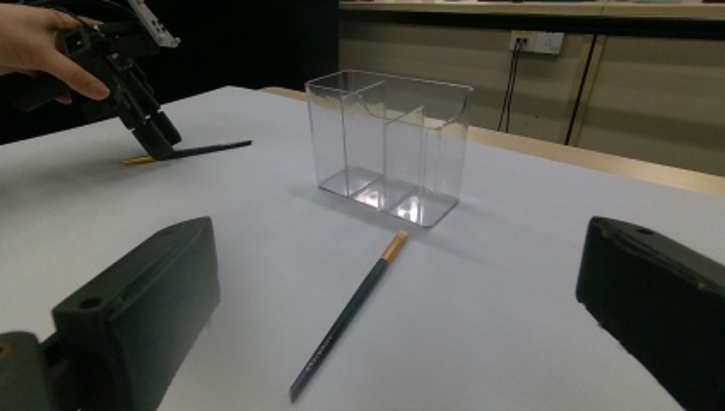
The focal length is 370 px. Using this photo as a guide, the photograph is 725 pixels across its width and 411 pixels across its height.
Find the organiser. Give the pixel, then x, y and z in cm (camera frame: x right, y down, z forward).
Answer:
[389,146], at (2.1, -4.4, 28.3)

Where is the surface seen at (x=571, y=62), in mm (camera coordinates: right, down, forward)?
(741, -501, 1302)

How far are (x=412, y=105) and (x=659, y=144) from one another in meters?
1.373

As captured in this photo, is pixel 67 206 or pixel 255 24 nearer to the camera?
pixel 67 206

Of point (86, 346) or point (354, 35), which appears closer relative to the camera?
point (86, 346)

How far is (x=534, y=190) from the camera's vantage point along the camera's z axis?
0.344m

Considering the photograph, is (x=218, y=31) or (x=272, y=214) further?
(x=218, y=31)

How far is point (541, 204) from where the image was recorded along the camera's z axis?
323 mm

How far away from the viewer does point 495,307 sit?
0.227m

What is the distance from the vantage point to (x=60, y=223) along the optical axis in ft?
1.069

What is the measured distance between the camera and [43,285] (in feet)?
0.853

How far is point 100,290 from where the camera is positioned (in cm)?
5.9

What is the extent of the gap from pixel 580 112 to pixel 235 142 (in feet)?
4.407

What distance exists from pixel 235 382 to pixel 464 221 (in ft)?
0.670

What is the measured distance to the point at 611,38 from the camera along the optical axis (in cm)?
121.3

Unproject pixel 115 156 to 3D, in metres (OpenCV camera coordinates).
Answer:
(-0.297, -0.058, 0.445)

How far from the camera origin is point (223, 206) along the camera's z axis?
0.340 metres

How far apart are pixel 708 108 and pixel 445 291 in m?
1.424
